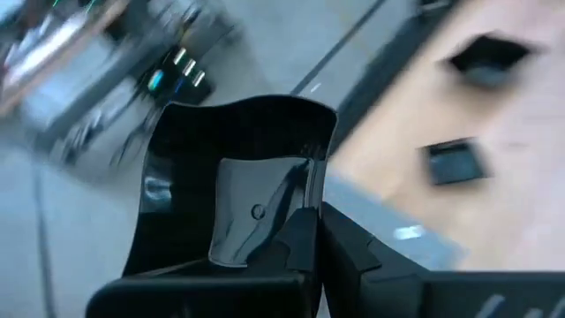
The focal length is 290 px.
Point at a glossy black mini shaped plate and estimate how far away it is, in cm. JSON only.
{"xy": [452, 158], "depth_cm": 36.7}
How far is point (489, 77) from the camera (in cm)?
41.9
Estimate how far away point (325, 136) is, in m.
0.130
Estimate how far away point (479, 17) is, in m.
0.490
